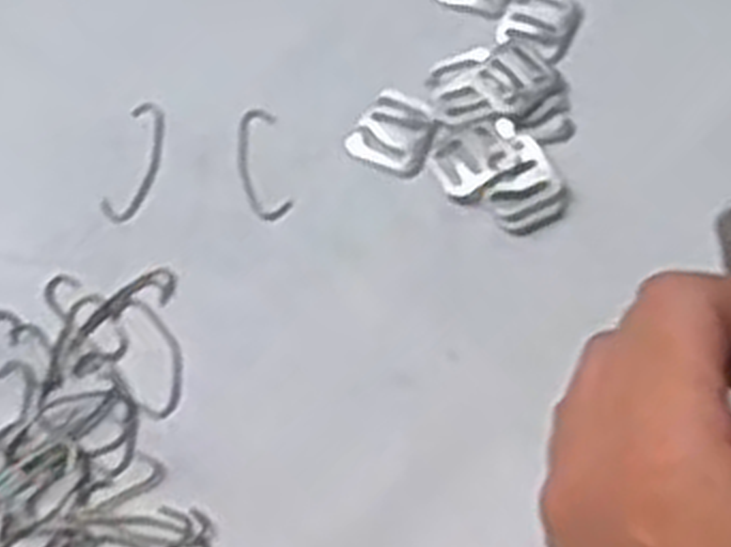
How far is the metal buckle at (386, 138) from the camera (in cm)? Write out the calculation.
Edges: (360, 117), (432, 148)
Actual span ~ 2.5 cm
Span in the image = sqrt((432 - 360)**2 + (148 - 117)**2) = 78 px
Focal length ~ 1410 px
Depth = focal length * actual span / span in the image = 1410 * 2.5 / 78 = 45.2 cm
